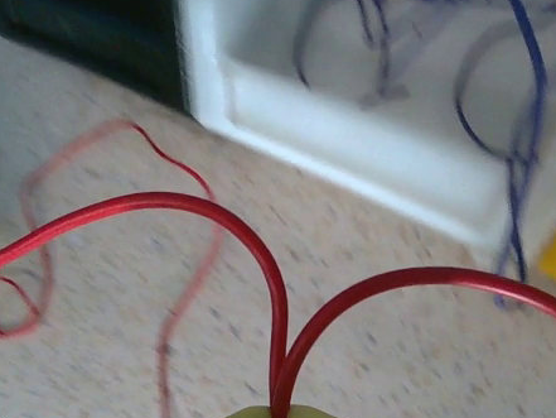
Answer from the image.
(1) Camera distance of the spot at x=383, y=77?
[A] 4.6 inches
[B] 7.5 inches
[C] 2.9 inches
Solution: [B] 7.5 inches
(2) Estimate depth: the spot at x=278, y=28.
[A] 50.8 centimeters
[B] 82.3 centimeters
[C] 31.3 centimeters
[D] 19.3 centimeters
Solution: [D] 19.3 centimeters
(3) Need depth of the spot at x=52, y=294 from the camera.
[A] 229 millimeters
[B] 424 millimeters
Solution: [A] 229 millimeters
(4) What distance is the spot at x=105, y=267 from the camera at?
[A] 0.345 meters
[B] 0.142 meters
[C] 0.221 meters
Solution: [C] 0.221 meters
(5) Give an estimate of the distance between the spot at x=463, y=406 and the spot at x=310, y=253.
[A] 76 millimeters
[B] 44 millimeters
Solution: [A] 76 millimeters
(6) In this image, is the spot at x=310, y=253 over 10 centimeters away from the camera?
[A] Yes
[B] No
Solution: [A] Yes
